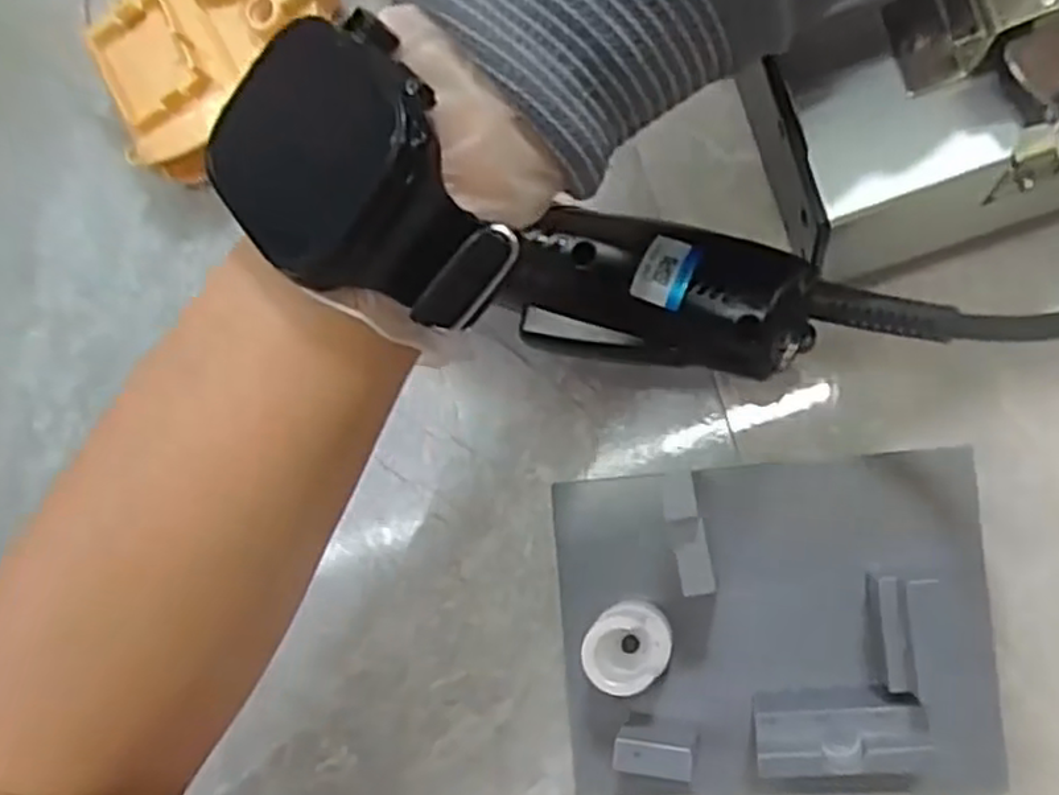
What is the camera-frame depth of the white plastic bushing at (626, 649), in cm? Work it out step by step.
Edge pixels: (626, 601), (626, 698)
Actual size parallel to the image plane ≈ 3.1 cm
Size in pixels = 698 - 601 = 97 px
Focal length ≈ 890 px
Distance from the camera = focal length × actual size / size in pixels = 890 × 3.1 / 97 = 28.4 cm
